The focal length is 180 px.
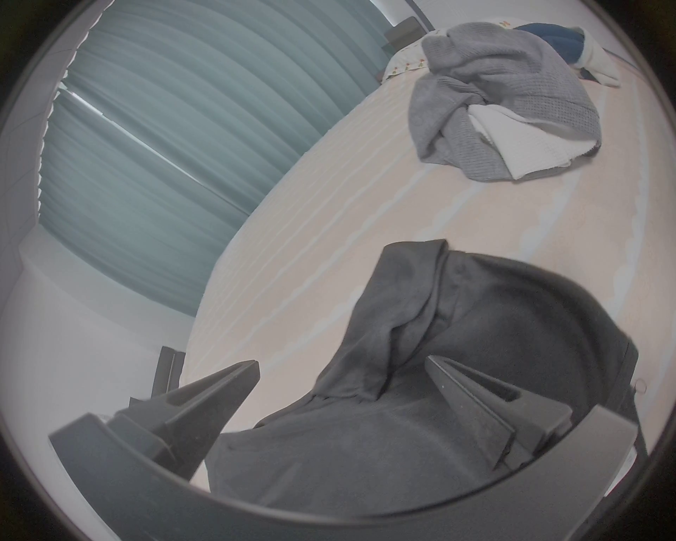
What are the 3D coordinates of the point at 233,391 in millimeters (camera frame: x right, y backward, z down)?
(-47, -66, 55)

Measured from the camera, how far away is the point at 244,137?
3.094 ft

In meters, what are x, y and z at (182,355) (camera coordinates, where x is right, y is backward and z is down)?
(-1.693, -1.500, 0.926)

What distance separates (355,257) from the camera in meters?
0.210

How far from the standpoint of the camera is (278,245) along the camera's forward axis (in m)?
0.399

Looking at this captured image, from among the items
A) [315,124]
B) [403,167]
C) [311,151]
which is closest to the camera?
[403,167]

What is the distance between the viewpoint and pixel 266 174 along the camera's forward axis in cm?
115.1

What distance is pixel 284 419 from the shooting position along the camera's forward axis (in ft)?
0.476

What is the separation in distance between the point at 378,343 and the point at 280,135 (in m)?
1.348

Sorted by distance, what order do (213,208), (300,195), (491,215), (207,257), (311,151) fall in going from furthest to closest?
(207,257), (213,208), (311,151), (300,195), (491,215)

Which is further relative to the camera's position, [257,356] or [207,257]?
[207,257]

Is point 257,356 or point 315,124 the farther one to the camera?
point 315,124

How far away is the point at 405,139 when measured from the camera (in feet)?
0.847

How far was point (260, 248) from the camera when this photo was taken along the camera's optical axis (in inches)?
19.27

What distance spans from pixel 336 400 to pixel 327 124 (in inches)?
55.31

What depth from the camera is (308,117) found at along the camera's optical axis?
96.0 centimetres

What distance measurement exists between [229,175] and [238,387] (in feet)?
4.721

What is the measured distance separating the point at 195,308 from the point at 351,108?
252.0 cm

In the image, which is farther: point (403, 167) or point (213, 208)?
point (213, 208)

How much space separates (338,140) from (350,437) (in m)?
0.696

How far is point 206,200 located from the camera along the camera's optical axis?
3.756 feet

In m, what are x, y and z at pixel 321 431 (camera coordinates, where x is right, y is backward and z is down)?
(-0.014, -0.123, 0.136)

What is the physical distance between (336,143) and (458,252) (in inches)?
22.43
